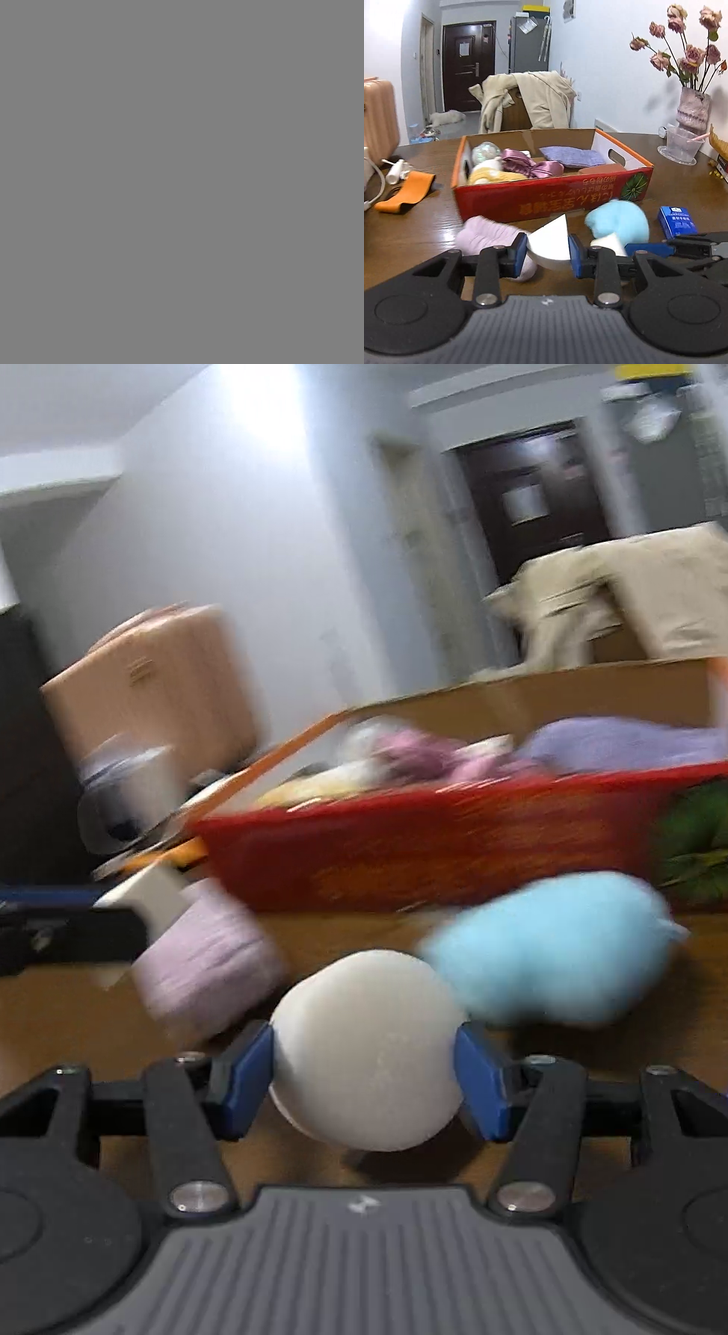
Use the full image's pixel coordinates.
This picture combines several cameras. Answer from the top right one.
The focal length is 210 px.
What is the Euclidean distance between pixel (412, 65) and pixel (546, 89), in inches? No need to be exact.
Somewhere around 97 in.

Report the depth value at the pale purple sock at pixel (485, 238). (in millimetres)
Maybe 221 mm.

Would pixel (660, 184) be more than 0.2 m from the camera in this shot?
yes

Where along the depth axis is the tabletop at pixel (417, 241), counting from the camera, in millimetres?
Roughly 252 mm from the viewpoint.

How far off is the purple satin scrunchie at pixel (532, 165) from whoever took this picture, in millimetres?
I'd say 395 mm.

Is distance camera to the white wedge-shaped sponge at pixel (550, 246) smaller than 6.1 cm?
no

